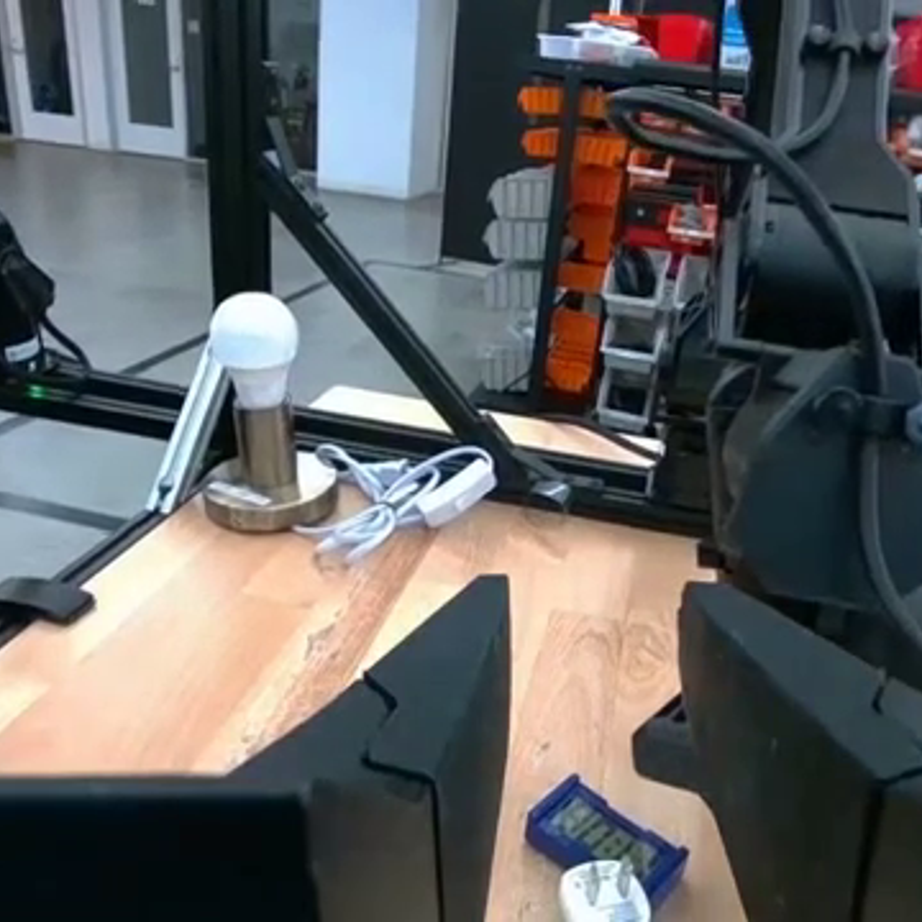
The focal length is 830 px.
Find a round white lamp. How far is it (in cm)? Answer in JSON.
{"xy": [270, 490], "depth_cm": 58.5}
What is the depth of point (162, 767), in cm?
37.6
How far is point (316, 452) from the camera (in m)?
0.649
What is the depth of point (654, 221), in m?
2.608
